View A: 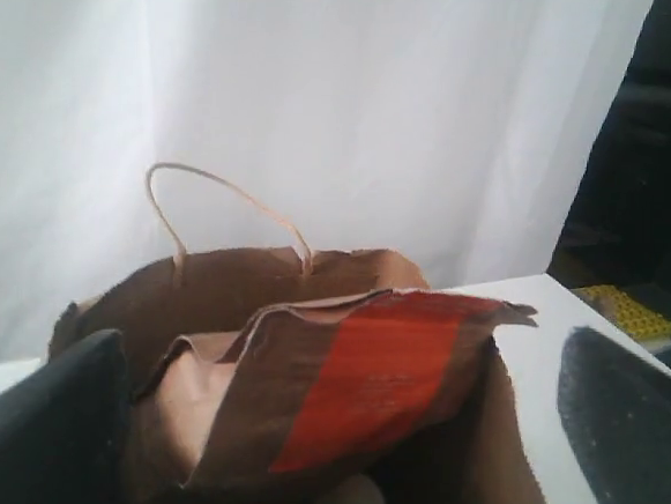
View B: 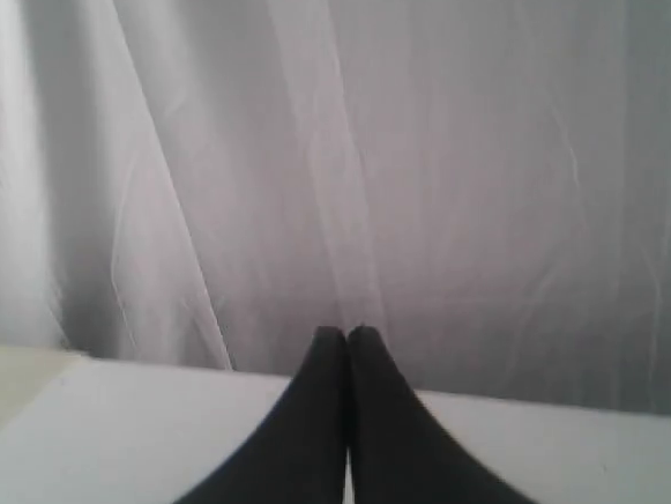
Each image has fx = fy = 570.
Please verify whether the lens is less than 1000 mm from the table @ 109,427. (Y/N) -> Y.
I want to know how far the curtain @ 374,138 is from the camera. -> Approx. 588 mm.
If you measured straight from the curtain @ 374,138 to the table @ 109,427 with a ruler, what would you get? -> Approx. 455 mm.
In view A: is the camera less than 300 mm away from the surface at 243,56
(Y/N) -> N.
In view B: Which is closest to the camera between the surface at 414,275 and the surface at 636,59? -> The surface at 636,59.
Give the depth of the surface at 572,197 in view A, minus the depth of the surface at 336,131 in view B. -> 207 mm.
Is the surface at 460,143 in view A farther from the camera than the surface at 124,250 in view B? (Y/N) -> N.
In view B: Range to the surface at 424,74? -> Approx. 543 mm.
